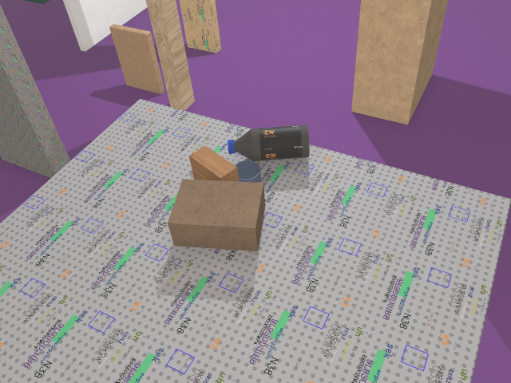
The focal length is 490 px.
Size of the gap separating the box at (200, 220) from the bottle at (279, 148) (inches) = 4.3
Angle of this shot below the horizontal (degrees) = 45
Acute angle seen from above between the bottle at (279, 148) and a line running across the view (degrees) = 2
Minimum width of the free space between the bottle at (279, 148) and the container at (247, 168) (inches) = 0.2
